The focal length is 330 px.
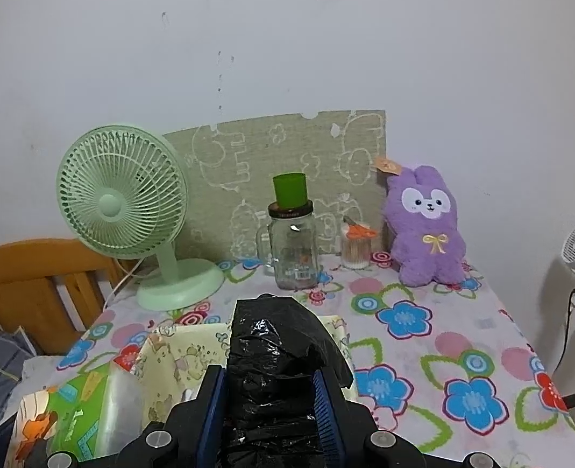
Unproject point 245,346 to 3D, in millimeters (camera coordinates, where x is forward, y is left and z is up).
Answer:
(106, 14, -37)

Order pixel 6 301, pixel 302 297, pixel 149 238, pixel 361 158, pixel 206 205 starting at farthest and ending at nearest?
1. pixel 6 301
2. pixel 206 205
3. pixel 361 158
4. pixel 302 297
5. pixel 149 238

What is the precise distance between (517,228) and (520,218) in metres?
0.025

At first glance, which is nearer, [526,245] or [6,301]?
[526,245]

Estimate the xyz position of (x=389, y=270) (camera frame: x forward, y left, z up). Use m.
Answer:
(0.575, -0.184, -0.062)

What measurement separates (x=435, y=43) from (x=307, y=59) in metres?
0.244

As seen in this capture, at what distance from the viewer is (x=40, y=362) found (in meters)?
0.559

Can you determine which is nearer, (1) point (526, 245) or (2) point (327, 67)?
(2) point (327, 67)

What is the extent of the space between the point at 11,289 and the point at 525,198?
1371 millimetres

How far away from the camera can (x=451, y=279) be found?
50.2 cm

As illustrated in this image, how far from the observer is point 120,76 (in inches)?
21.99

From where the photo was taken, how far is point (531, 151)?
554mm

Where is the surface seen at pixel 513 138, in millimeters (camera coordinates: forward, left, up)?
(551, -464, 219)

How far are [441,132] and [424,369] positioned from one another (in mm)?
441

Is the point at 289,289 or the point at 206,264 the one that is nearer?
the point at 289,289

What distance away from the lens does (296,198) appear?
0.504m

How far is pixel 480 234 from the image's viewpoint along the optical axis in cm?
62.9

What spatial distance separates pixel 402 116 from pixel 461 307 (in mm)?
352

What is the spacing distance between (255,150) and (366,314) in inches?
14.00

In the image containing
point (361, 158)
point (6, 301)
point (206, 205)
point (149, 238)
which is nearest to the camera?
point (149, 238)

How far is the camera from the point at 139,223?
17.06 inches

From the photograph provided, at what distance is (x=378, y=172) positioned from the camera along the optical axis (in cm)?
60.8

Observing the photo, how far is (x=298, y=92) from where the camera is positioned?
0.567 metres
